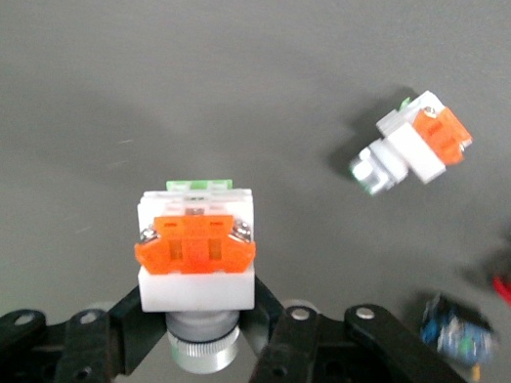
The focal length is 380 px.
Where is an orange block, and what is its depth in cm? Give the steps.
Location: (197, 244)
Edge pixels: (136, 245), (254, 243)
Size in the image = √((254 - 136)² + (245 - 243)²) = 118 px
True size ≈ 3.5 cm
Depth = focal length × true size / size in the image = 380 × 3.5 / 118 = 11.3 cm
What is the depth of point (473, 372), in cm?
26.3
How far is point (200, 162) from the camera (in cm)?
26.1
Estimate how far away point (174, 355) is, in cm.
13.2
